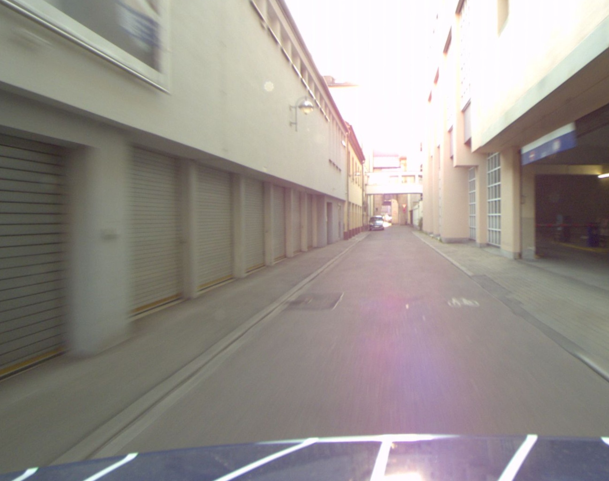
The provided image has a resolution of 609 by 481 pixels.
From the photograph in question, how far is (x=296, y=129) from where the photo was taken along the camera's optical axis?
46.0ft

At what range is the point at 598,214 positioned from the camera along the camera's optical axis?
826 inches

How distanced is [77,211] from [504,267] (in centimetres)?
1035

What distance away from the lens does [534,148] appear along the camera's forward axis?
8.95m

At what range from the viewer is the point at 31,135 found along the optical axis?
4.49 m

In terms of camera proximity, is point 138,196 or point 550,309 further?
point 138,196

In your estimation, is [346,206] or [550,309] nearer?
[550,309]

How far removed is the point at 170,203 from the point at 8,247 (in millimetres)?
3652

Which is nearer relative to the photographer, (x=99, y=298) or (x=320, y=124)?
(x=99, y=298)

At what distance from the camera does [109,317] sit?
5.59 metres

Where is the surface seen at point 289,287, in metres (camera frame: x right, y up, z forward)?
(-0.23, -1.12, 10.64)

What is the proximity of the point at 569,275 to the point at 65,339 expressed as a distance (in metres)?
9.97

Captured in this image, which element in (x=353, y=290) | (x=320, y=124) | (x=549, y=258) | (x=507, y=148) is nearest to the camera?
(x=353, y=290)

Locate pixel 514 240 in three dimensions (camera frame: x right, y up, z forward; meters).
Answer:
(6.63, -0.01, 12.35)

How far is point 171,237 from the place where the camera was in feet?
27.4

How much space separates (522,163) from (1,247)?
9.90 m

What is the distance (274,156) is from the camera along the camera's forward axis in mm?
11675

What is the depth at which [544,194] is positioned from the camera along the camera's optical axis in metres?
25.4

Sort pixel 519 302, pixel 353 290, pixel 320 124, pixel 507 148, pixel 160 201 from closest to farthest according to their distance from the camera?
1. pixel 519 302
2. pixel 160 201
3. pixel 353 290
4. pixel 507 148
5. pixel 320 124

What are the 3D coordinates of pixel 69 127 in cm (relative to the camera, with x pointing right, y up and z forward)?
(-231, 117, 488)

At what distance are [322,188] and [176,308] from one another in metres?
11.9

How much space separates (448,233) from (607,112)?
15.3 metres

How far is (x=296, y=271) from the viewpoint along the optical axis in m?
13.3
